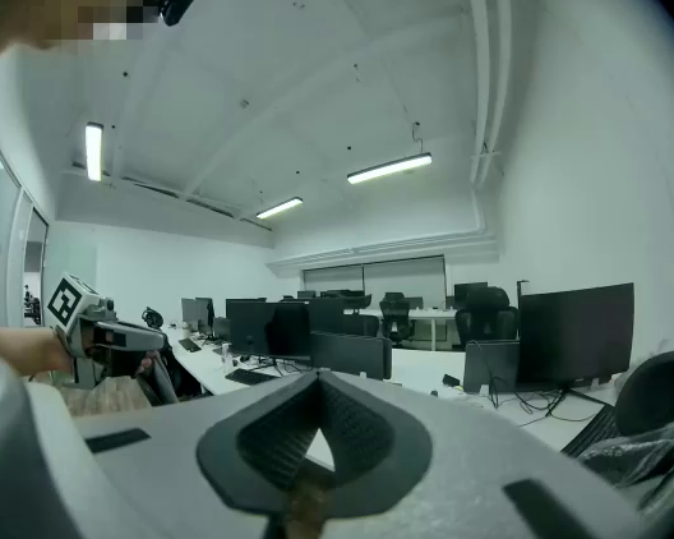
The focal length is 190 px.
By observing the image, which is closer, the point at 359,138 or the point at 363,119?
the point at 363,119

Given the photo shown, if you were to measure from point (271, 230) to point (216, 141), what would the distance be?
367.6 centimetres

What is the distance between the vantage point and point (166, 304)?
3.004 m

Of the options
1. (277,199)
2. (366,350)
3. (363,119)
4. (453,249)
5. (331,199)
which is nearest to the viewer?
(366,350)

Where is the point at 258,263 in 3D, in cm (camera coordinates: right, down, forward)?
(-227.2, -18.1, 530.8)

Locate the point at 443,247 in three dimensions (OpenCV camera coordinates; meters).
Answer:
(2.097, -0.448, 3.588)

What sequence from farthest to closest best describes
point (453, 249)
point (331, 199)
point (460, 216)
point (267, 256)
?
1. point (267, 256)
2. point (331, 199)
3. point (453, 249)
4. point (460, 216)

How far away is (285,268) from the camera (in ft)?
18.755

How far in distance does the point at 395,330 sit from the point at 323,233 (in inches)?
114.25

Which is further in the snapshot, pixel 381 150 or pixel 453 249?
pixel 453 249

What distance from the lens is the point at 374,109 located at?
213.2cm

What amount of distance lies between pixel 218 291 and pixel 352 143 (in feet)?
13.808

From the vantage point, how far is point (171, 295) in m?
3.128

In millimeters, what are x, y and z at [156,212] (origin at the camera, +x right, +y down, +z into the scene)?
(-3829, -1286, 3057)

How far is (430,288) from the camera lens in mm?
3864

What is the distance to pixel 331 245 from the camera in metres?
4.739

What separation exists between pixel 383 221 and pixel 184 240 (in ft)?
14.602

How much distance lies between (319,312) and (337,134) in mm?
2636

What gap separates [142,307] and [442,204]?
6.083m

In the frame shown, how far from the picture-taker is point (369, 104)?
80.82 inches

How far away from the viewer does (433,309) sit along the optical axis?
3.556 meters

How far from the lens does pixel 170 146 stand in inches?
85.80

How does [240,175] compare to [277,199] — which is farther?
[277,199]
